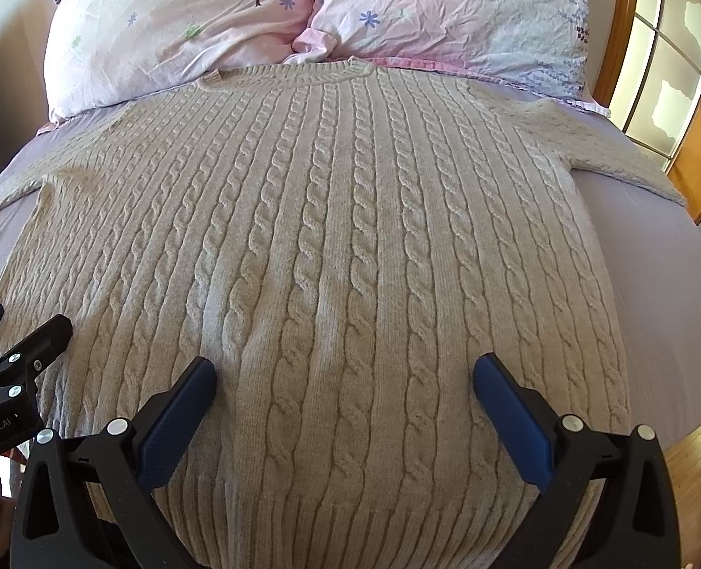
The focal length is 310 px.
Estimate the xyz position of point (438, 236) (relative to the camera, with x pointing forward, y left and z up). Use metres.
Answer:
(0.137, -0.041, 0.022)

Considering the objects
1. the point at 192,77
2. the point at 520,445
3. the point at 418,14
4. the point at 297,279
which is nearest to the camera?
the point at 520,445

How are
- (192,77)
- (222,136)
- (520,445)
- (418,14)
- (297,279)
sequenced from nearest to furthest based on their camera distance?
(520,445) → (297,279) → (222,136) → (418,14) → (192,77)

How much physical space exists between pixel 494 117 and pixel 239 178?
209mm

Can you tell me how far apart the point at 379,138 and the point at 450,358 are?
145 mm

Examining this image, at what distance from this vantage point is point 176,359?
10.4cm

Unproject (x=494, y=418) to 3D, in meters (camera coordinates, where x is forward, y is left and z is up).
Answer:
(0.083, -0.045, -0.042)

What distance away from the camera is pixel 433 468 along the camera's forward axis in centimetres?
8.5

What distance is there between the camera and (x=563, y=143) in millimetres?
201

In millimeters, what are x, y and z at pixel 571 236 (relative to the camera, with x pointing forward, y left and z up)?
(138, -122, 25)

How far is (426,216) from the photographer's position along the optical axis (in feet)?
0.47

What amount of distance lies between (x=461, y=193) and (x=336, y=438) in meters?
0.13

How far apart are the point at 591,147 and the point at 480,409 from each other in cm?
28.0

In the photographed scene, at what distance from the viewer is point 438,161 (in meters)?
0.17

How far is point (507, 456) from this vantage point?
0.278ft

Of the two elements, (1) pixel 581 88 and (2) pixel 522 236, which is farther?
(1) pixel 581 88

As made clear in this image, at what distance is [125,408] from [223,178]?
0.13 m

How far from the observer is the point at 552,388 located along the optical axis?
95 mm

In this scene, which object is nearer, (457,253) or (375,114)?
(457,253)

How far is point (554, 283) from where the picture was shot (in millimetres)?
122

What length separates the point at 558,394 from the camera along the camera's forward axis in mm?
94

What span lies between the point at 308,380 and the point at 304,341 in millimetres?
14

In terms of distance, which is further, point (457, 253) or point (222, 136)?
point (222, 136)
